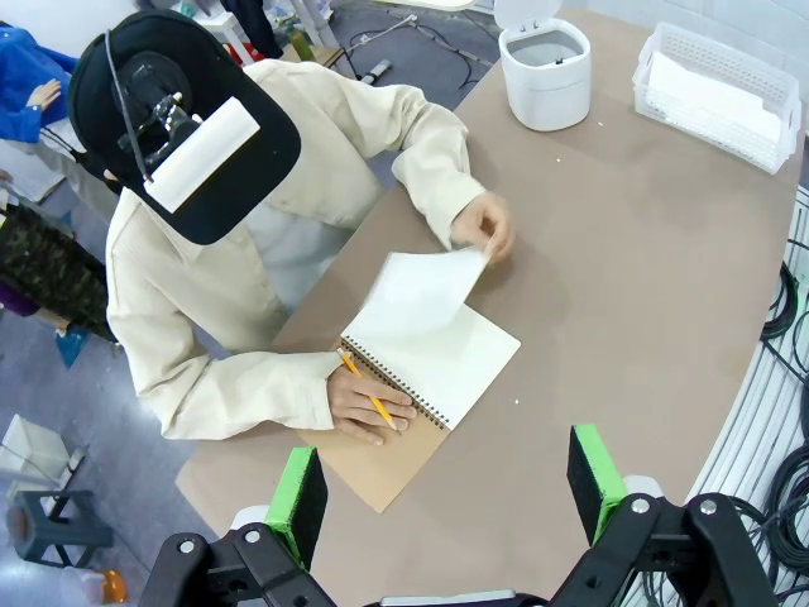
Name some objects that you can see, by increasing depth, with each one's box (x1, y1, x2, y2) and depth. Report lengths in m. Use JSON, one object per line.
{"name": "white plastic basket", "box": [633, 23, 801, 175], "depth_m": 0.560}
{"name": "white trash bin", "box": [494, 0, 592, 132], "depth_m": 0.562}
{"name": "spiral notebook", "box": [300, 305, 521, 512], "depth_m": 0.576}
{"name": "black cable", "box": [760, 263, 799, 341], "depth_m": 0.578}

